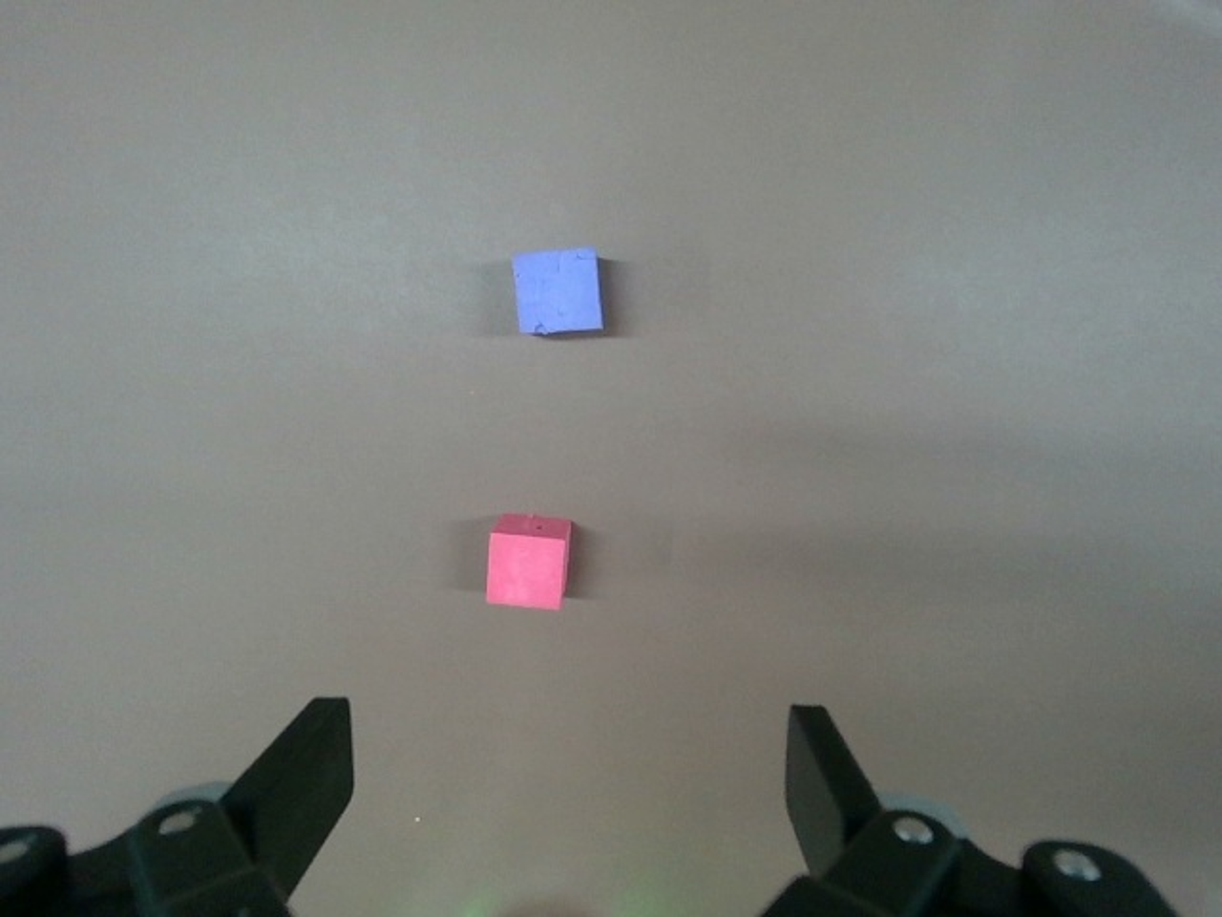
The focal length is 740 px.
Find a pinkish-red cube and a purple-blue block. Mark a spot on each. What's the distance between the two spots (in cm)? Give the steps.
Pinkish-red cube: pixel (527, 545), depth ≈ 58.4 cm
Purple-blue block: pixel (558, 281), depth ≈ 54.8 cm
Gap in the image plane ≈ 20.1 cm
Depth gap = 58.4 - 54.8 = 3.6 cm
Distance = √(gap in the image plane² + depth gap²) = √(20.1² + 3.6²) = 20.4 cm
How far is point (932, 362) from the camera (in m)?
0.611
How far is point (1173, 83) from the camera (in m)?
0.571
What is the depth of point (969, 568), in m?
0.641
